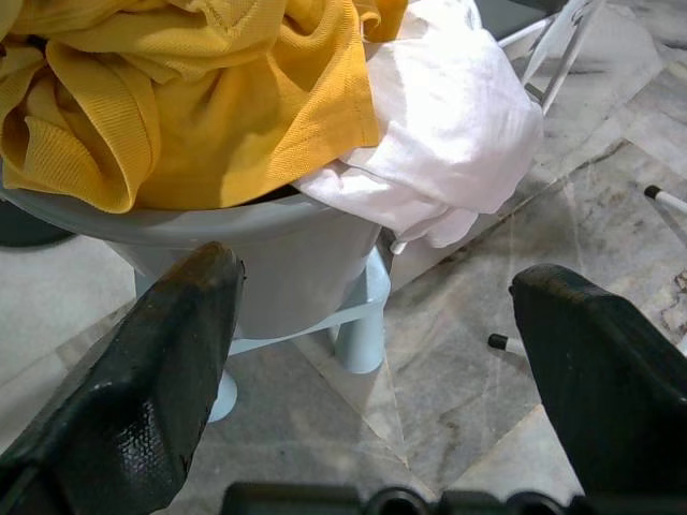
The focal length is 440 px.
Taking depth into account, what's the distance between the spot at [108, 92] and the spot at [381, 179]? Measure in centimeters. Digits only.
12.3
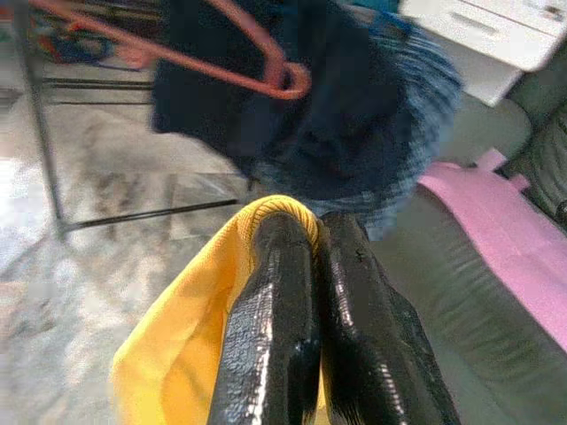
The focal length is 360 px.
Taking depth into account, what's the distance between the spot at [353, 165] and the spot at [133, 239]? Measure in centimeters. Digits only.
69.8
